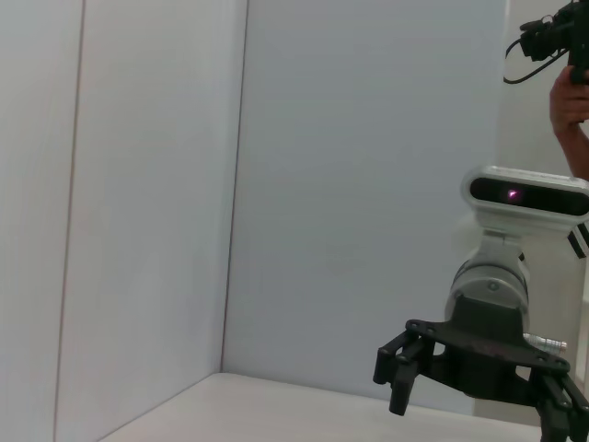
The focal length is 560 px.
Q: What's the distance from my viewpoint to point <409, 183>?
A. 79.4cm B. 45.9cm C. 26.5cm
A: A.
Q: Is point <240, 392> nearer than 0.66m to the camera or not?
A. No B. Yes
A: A.
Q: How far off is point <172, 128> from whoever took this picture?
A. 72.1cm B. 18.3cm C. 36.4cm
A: A.
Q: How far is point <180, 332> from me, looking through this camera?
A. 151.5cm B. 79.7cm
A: B.
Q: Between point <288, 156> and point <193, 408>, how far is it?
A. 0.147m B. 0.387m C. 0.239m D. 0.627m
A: B.
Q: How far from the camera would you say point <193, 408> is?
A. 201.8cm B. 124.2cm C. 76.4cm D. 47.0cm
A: C.
